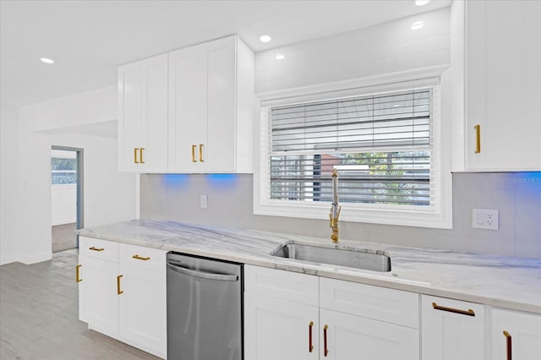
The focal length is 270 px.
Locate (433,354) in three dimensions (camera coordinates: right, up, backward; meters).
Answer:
(0.74, -0.79, -1.23)

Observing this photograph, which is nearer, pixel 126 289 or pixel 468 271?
pixel 468 271

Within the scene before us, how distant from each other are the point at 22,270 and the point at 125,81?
138 inches

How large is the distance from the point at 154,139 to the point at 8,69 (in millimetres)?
1898

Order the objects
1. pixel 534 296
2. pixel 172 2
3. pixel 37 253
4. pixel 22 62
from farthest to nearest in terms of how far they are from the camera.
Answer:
1. pixel 37 253
2. pixel 22 62
3. pixel 172 2
4. pixel 534 296

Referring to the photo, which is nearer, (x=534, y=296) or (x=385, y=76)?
(x=534, y=296)

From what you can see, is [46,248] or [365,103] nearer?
[365,103]

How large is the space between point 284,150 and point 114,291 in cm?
181

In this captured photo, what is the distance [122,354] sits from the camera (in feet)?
6.98

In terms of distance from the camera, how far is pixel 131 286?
207 cm

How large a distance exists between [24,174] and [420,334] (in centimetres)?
562

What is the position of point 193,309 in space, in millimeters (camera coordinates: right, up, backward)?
(-513, -861, -1797)

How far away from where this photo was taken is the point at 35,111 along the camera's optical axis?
4.18 m

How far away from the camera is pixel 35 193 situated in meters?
4.39

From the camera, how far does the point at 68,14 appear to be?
1880 mm

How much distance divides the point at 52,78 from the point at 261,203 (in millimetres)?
2857

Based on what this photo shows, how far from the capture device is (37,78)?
3.10 m

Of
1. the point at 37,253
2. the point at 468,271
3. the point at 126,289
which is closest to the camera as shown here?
the point at 468,271

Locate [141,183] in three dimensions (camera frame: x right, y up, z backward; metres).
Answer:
(-1.43, -0.04, -3.00)

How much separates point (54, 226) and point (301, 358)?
8.39 metres

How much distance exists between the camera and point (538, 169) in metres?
1.31

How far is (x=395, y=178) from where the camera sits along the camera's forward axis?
2.04 m

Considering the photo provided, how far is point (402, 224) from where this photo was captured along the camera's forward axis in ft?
6.29
